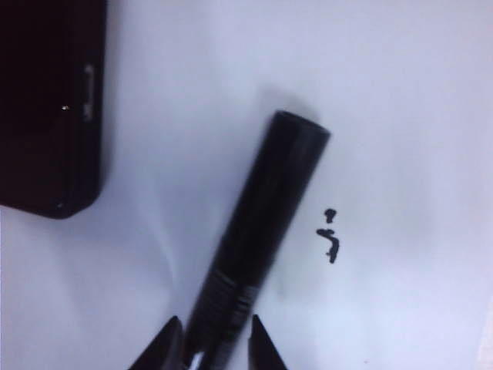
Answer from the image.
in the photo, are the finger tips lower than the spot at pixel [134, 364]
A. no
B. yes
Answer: A
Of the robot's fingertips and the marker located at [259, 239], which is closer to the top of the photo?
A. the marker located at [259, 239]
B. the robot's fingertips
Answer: A
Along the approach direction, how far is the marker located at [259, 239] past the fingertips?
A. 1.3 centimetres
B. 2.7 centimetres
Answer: A
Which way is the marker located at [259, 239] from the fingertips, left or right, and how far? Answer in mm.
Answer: 11 millimetres to the right
